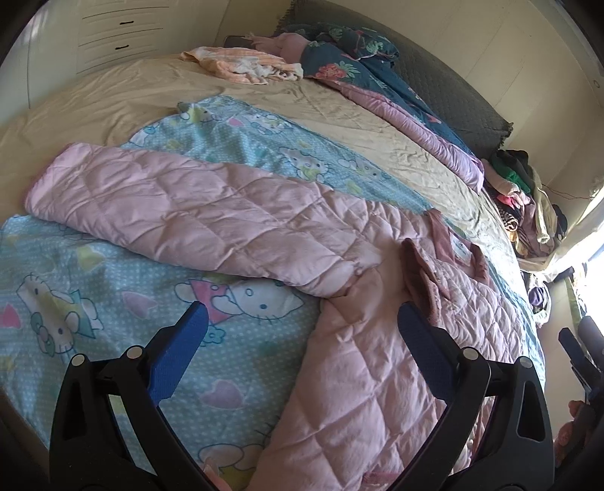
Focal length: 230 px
larger camera distance pixel (441, 388) or pixel (348, 410) = pixel (348, 410)
proximity winner pixel (181, 307) vs pixel (335, 172) = pixel (181, 307)
proximity winner pixel (313, 127) vs pixel (347, 201) = pixel (347, 201)
pixel (162, 90) depth estimate (cm) = 43
